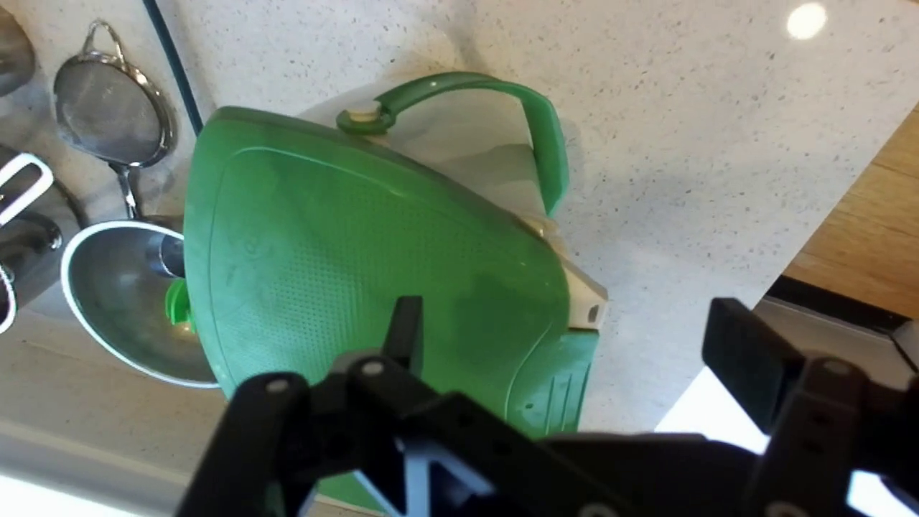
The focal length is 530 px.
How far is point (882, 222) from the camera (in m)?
1.435
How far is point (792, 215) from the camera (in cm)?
44.3
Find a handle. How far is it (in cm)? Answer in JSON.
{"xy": [368, 119], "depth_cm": 23.1}
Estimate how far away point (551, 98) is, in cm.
41.3
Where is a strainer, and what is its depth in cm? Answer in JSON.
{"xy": [113, 113], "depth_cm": 44.7}
